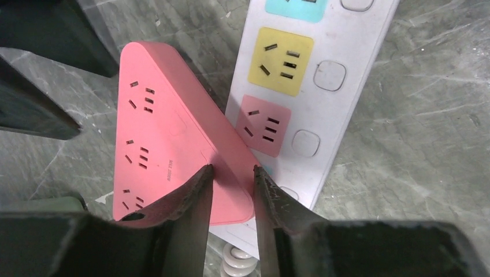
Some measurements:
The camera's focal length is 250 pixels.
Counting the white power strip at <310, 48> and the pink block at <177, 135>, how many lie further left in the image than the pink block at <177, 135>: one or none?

none

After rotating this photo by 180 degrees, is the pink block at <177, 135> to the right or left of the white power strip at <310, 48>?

right

